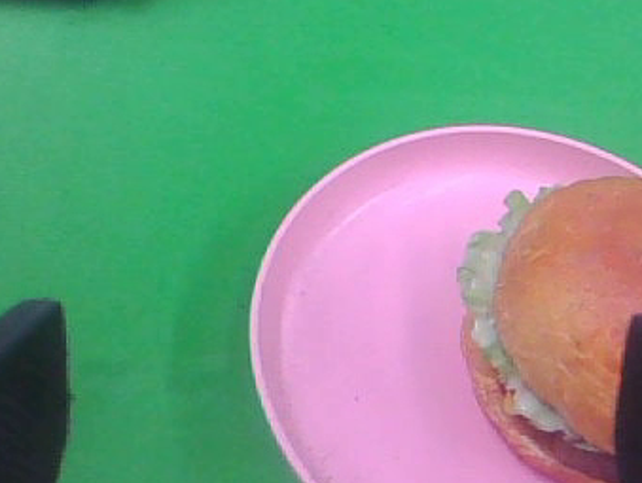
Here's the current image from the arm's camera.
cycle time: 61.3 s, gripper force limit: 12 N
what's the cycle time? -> 61.3 s
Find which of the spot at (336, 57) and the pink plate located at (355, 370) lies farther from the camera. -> spot at (336, 57)
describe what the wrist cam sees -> A burger with lettuce sits toward the right side of a round pink plate on a green surface. Dark gripper fingers show at the left and right edges, and the burger and plate are partly cut off by the frame.
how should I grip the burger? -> Gently from the sides, light force.
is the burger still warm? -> Can't tell its temperature from a photo.
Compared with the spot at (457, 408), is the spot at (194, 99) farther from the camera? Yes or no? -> yes
